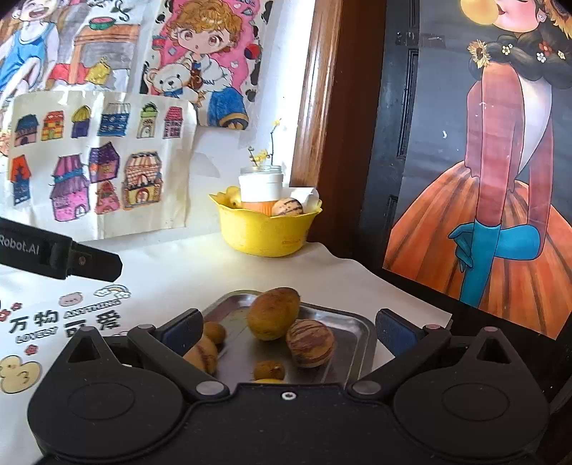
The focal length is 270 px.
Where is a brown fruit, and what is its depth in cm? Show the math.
Pixel: (310, 341)
Edge pixels: (290, 351), (332, 332)
Apparent size = sqrt((332 - 290)^2 + (351 - 332)^2) = 46 px
Actual size: about 4.2 cm
Distance = focal length * actual size / apparent size = 270 * 4.2 / 46 = 24.7 cm
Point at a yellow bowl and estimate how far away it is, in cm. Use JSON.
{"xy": [249, 231], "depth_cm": 44.3}
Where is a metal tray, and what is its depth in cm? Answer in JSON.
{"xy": [243, 351], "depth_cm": 26.7}
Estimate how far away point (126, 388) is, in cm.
4.8
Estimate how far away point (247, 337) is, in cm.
28.7
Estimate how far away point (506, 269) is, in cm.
49.2
